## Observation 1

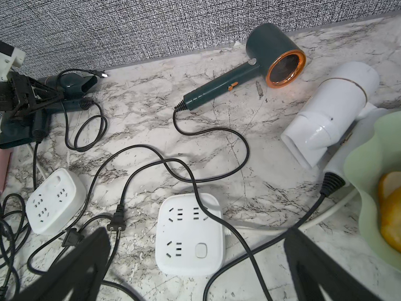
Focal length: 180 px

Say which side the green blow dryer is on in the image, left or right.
right

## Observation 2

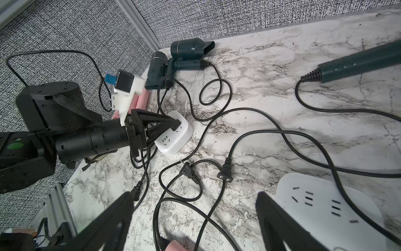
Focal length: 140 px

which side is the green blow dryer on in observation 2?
right

